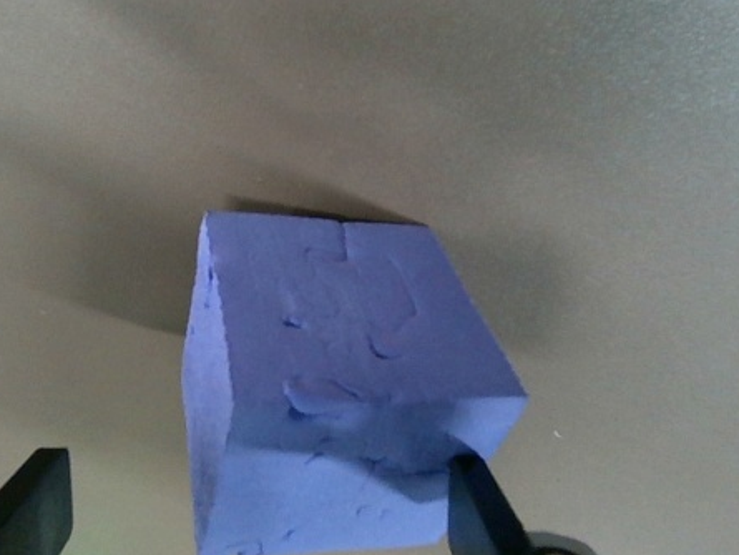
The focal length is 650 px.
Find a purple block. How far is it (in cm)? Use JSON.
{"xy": [346, 368], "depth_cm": 13.1}
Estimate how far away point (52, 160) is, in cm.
17.1
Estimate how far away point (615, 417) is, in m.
0.215
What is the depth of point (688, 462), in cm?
22.6
